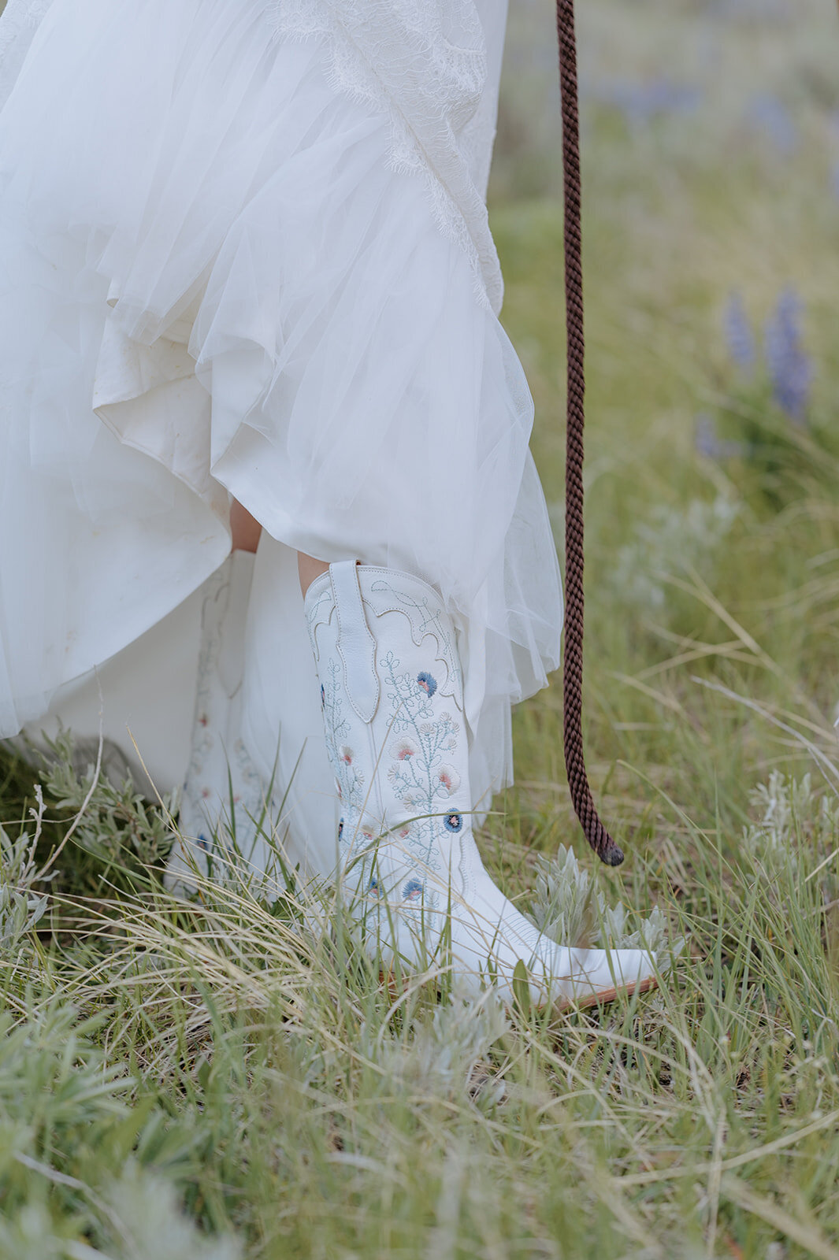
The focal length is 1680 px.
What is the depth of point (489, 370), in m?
1.200
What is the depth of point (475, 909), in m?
1.187
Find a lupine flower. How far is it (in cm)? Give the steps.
Position in the image: (788, 357)
Endpoints: (784, 290), (796, 424)
Size in the image = √((796 - 784)² + (424 - 290)²) = 135 px
Physical size ≈ 15.8 cm
Depth = focal length × physical size / size in the image = 1680 × 15.8 / 135 = 196.6 cm
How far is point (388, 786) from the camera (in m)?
1.186
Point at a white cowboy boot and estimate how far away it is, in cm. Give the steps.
Position in the image: (422, 795)
Endpoints: (332, 565), (509, 999)
Size in the image = √((509 - 332)² + (999 - 565)²) = 469 px
Physical size ≈ 33.1 cm
Depth = focal length × physical size / size in the image = 1680 × 33.1 / 469 = 118.6 cm
